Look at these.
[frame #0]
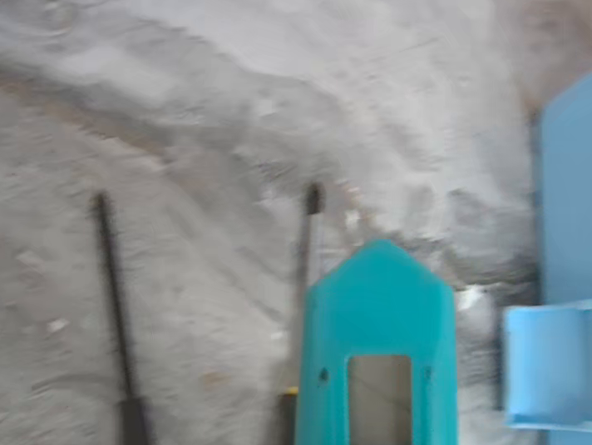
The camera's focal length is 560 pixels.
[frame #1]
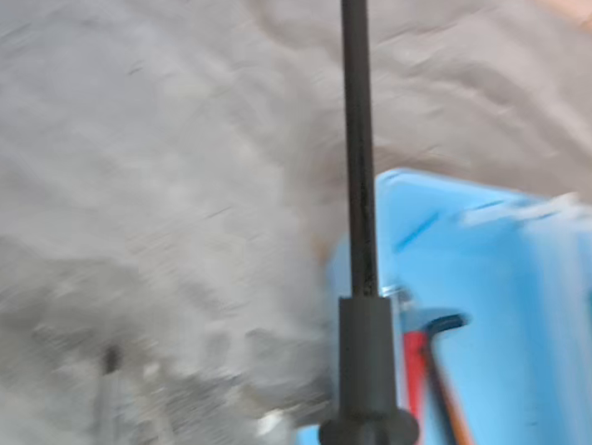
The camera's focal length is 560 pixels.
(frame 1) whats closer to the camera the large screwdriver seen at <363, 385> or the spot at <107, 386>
the large screwdriver seen at <363, 385>
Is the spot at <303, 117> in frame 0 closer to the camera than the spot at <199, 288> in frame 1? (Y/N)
Y
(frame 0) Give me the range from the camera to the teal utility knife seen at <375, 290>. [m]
0.087 meters
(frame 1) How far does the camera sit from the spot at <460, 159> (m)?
0.403 meters
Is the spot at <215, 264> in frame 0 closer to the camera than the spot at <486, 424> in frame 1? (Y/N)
Y
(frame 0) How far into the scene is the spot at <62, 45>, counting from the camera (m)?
0.212 meters
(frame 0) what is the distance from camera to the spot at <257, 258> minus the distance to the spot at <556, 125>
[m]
-0.041 meters
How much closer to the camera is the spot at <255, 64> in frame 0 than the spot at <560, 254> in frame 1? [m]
0.059 meters
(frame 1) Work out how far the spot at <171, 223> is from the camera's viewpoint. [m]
0.308 meters
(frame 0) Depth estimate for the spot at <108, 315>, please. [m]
0.194 meters
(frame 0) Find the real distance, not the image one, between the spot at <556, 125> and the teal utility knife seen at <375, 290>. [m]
0.207 meters
